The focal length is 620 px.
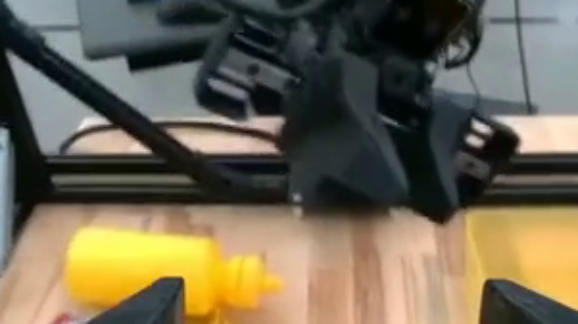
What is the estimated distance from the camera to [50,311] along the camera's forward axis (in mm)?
592

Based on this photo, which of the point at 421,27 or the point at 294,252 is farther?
the point at 294,252

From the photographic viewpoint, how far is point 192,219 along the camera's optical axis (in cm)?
69.4

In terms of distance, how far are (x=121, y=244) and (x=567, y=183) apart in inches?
19.16

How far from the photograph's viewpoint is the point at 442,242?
25.63 inches

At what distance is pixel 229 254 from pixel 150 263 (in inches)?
4.36

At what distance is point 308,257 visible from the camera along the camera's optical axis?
64.2cm

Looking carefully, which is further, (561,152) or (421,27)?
(561,152)

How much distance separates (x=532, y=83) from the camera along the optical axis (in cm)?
260.8

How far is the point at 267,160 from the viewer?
74.7 centimetres

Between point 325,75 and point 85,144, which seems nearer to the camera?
point 325,75

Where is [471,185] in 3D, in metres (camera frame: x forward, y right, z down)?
(0.376, 0.109, 0.014)

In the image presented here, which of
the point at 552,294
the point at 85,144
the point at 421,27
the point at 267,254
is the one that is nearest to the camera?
the point at 421,27

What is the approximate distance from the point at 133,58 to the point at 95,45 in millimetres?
57

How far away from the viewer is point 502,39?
2928mm

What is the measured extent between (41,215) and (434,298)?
0.445 m

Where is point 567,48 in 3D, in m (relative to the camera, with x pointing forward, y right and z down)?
(2.835, 1.241, -0.503)

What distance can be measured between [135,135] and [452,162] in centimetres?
43.8

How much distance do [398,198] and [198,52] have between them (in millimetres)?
726

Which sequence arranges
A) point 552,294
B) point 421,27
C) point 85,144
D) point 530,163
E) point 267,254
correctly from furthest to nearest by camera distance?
point 85,144 > point 530,163 > point 267,254 > point 552,294 > point 421,27

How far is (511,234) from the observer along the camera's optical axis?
62.1 centimetres

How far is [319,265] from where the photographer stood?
0.631 m

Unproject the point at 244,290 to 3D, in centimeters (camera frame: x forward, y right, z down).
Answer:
(55.1, -4.0, 11.5)
